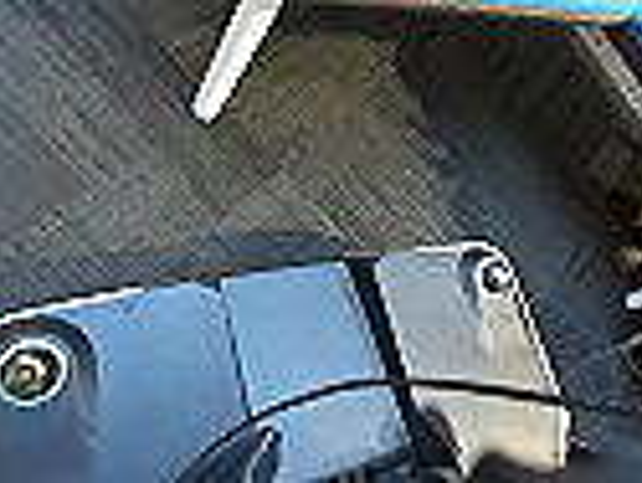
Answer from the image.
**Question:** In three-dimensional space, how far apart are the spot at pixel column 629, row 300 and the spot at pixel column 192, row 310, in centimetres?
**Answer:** 108.5 centimetres

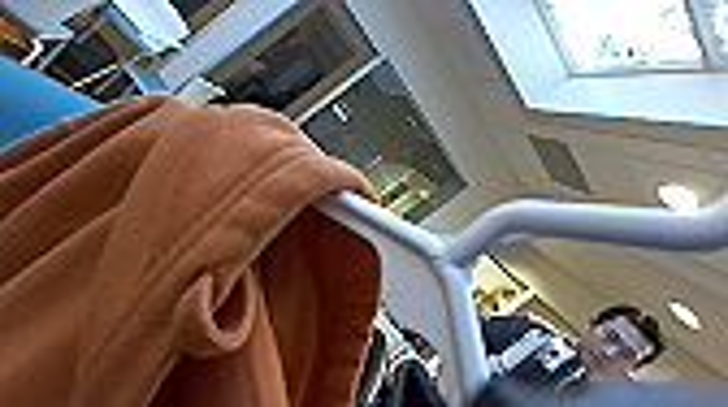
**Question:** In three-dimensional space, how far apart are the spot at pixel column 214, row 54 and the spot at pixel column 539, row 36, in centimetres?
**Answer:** 284.2 centimetres

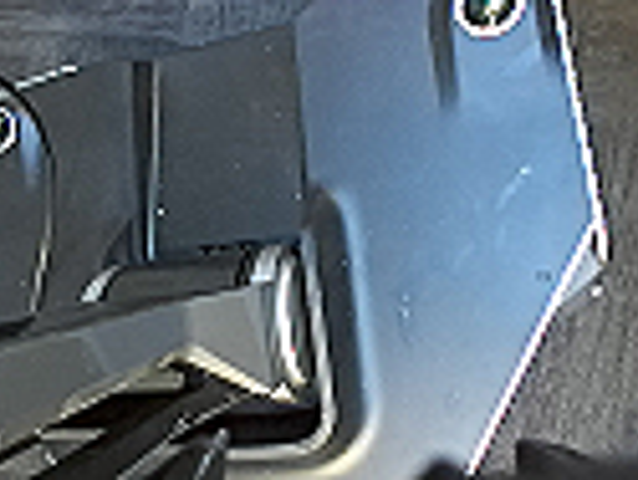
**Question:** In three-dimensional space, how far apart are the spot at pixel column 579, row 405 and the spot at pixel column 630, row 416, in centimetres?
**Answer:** 6.2 centimetres

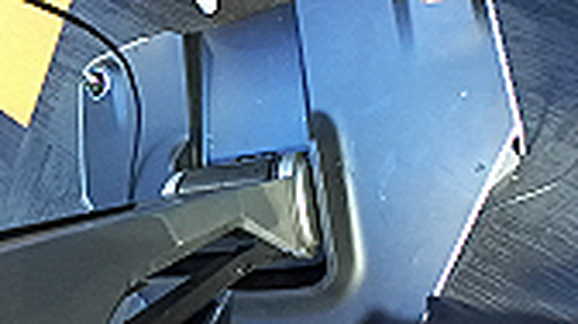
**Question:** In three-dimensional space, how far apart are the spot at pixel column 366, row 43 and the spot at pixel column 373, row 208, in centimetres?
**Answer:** 22.1 centimetres

